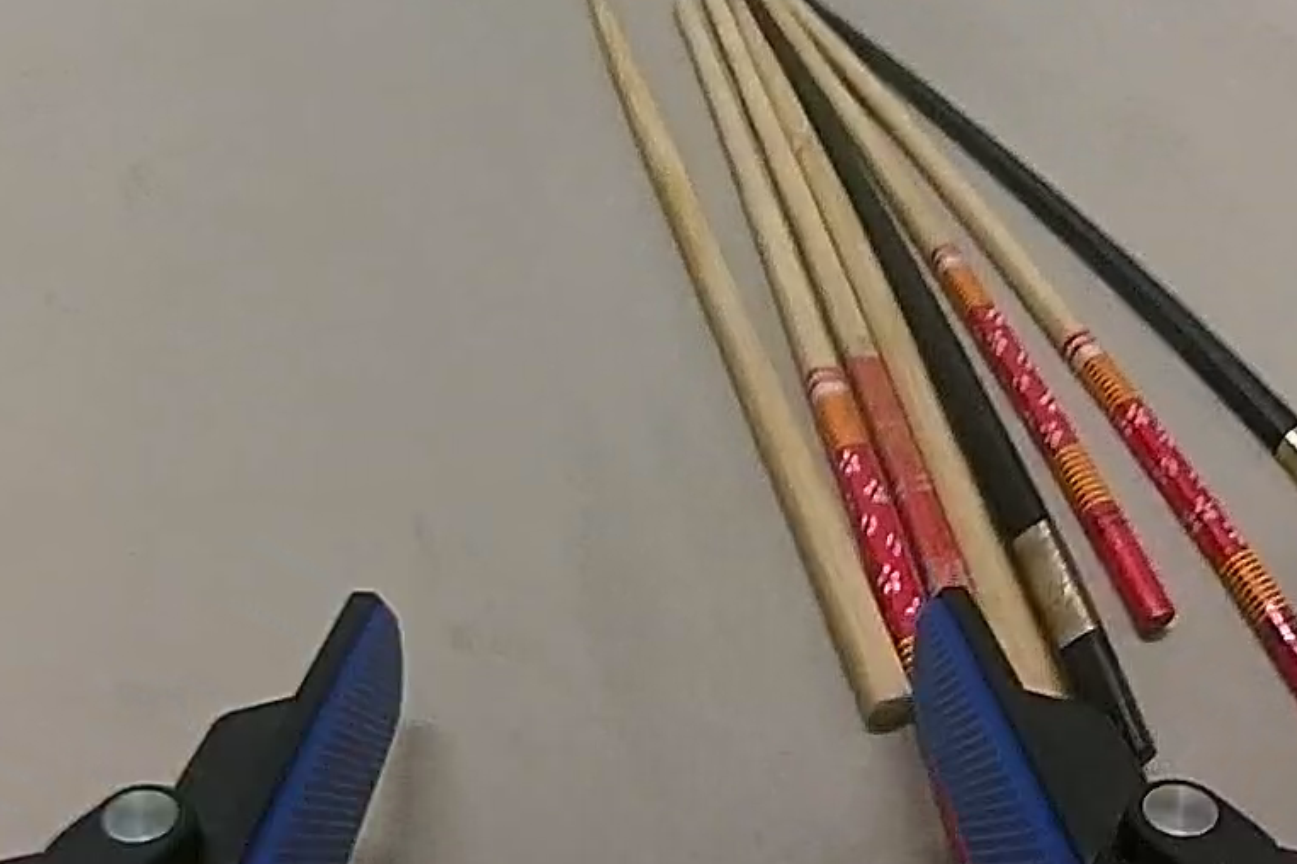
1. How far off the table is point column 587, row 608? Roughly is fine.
0cm
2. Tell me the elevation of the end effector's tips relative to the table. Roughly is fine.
2cm
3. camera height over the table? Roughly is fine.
13cm
